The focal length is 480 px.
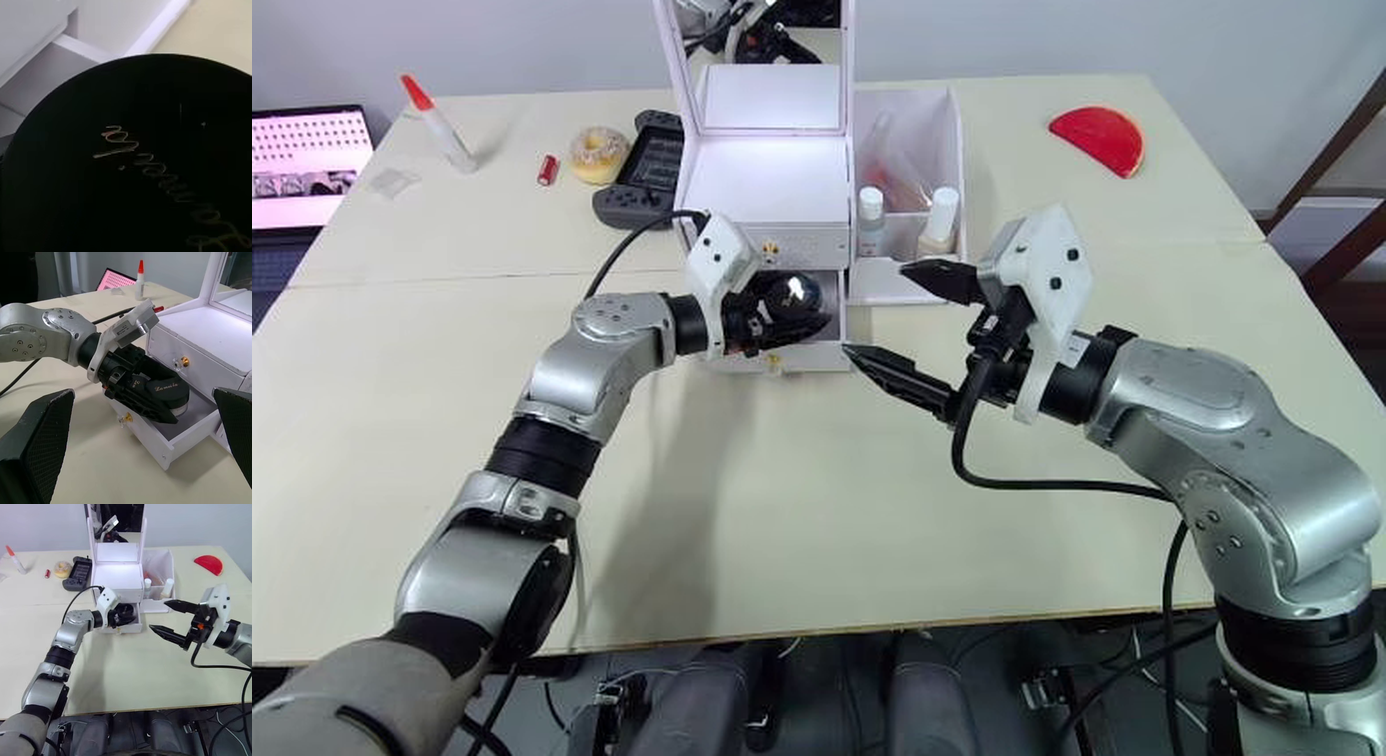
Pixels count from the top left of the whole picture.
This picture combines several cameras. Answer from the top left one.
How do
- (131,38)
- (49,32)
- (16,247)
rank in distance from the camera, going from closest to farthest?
(16,247)
(49,32)
(131,38)

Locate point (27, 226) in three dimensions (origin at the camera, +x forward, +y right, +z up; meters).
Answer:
(0.071, -0.015, -0.015)

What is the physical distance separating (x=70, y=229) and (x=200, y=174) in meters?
0.022

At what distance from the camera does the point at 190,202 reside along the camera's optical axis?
0.244ft

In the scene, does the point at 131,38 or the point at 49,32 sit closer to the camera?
the point at 49,32

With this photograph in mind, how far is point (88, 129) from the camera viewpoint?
3.15 inches

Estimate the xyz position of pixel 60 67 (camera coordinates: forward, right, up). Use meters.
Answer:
(0.144, -0.020, 0.018)

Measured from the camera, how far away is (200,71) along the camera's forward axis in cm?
8.5

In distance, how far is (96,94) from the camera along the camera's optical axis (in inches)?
3.29

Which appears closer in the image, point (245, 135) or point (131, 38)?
point (245, 135)

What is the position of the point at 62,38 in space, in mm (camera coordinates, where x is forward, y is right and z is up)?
(140, -19, 26)

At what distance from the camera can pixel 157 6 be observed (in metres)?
0.215

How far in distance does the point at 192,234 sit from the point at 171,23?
171 millimetres

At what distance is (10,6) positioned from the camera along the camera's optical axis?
0.114m

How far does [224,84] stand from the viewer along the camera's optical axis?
8.4 centimetres

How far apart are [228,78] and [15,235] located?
44 mm

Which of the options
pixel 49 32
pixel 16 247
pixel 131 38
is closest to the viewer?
pixel 16 247

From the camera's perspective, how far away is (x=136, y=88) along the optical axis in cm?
8.4

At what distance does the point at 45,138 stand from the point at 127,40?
12.8 cm

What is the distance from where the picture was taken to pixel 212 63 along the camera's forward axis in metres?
0.086

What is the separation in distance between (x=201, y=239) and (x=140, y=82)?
1.14 inches
